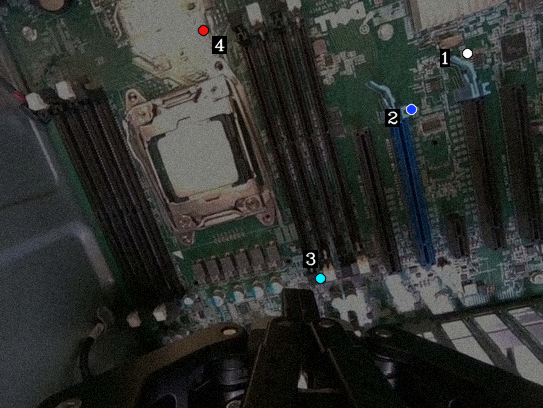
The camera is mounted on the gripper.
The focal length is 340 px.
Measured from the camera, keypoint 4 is 186 mm away.
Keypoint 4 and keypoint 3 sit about 159 mm from each other.
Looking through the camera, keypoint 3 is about 203 mm away.
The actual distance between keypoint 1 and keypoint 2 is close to 39 mm.
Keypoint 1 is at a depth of 176 mm.
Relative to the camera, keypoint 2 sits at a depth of 187 mm.
